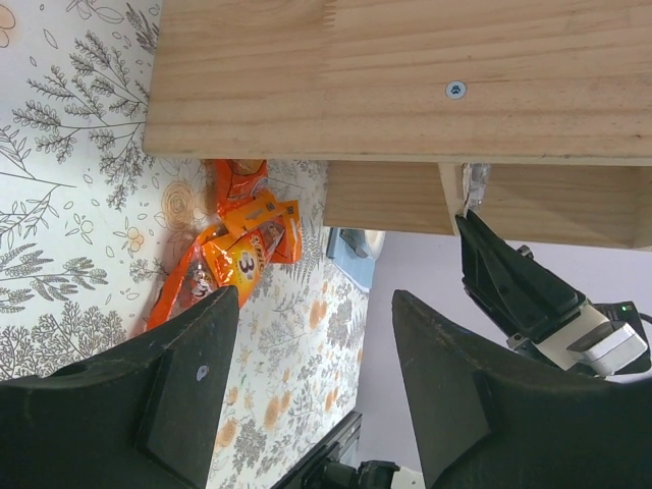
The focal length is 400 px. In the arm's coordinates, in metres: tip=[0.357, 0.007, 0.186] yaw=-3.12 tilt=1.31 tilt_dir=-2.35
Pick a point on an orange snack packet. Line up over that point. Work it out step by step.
Orange snack packet: pixel (240, 178)
Going straight down, the gripper lands at: (14, 265)
Gap right in the picture ≈ 0.181 m
Gap up in the picture ≈ 0.050 m
Picture right, in the arm's axes = (cos(yaw), sin(yaw)) = (cos(-3.12), sin(-3.12)) = (-1.000, -0.022)
Picture up, in the arm's axes = (-sin(yaw), cos(yaw)) = (0.022, -1.000)
Move = gap right × picture right + gap up × picture up = 0.181 × (-1.000, -0.022) + 0.050 × (0.022, -1.000) = (-0.180, -0.054) m
New position = tip + move = (0.357, 0.007) + (-0.180, -0.054) = (0.177, -0.047) m
Length of the move = √((-0.180)² + (-0.054)²) = 0.188 m
Already lined up (within 0.02 m)? 0.188 ≥ 0.02, so no
